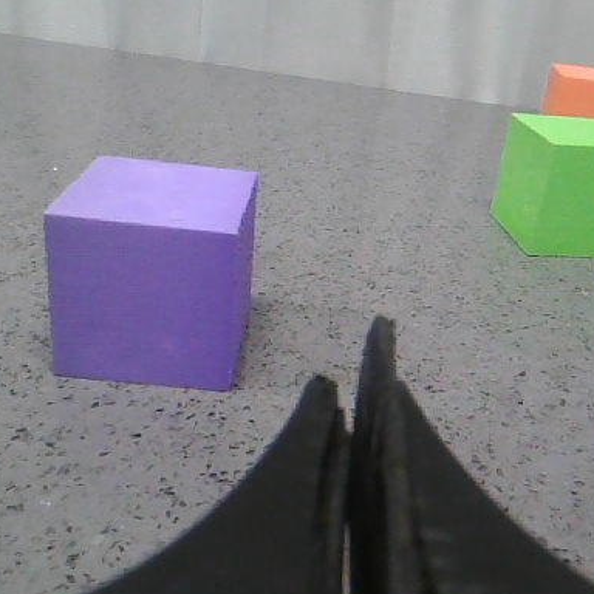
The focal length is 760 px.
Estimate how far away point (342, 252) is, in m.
0.378
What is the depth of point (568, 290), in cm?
37.0
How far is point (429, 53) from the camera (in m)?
0.730
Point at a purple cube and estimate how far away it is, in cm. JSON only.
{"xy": [149, 240], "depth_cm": 23.7}
